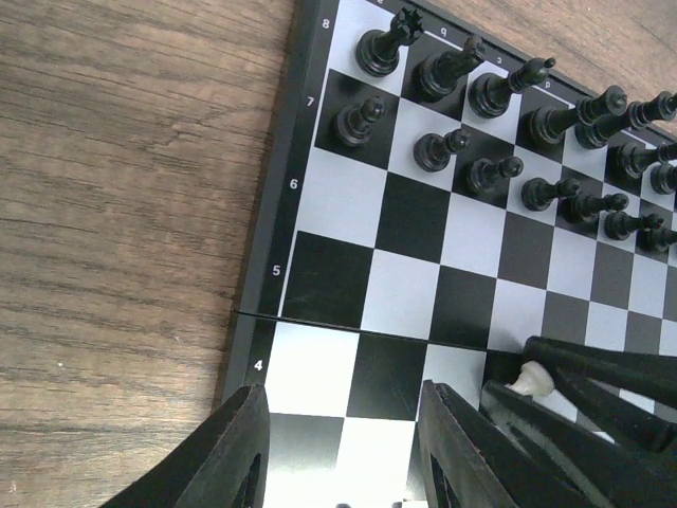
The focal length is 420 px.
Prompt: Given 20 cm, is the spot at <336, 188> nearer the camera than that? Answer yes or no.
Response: Yes.

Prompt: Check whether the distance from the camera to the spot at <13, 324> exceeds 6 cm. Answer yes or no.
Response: Yes.

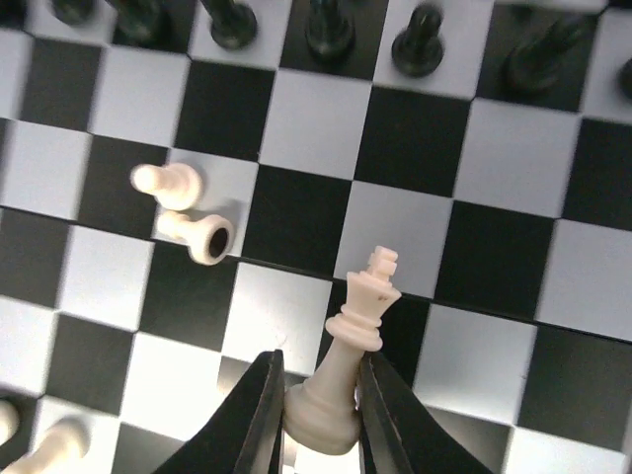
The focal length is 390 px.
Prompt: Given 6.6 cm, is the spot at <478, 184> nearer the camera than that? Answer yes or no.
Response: No.

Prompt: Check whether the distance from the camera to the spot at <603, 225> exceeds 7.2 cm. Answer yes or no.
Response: Yes.

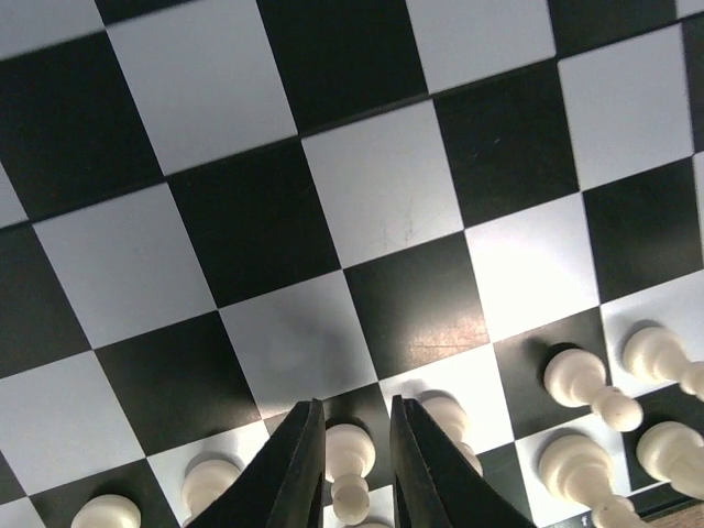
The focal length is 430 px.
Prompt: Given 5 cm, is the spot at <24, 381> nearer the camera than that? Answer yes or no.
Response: No.

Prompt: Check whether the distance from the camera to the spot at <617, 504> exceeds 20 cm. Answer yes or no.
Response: No.

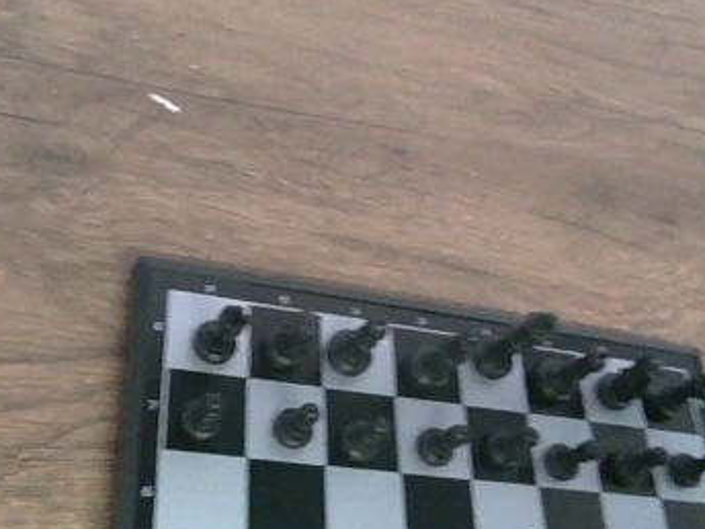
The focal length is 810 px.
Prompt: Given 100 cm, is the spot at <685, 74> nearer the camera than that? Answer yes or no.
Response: Yes.

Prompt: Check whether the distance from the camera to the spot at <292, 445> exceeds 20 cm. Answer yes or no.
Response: Yes.

